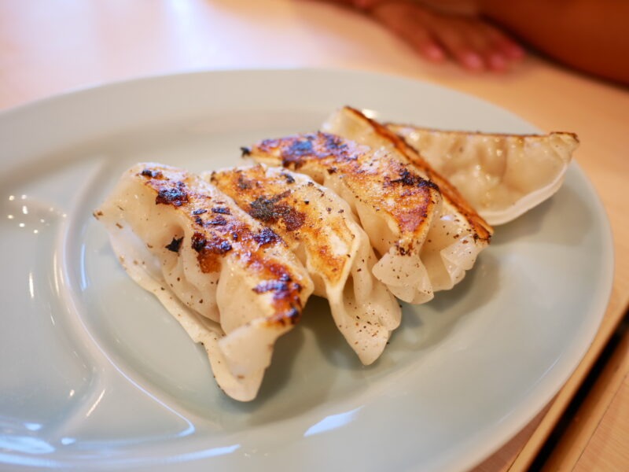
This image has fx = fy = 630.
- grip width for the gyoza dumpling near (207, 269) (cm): 4.0
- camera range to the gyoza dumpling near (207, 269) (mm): 198
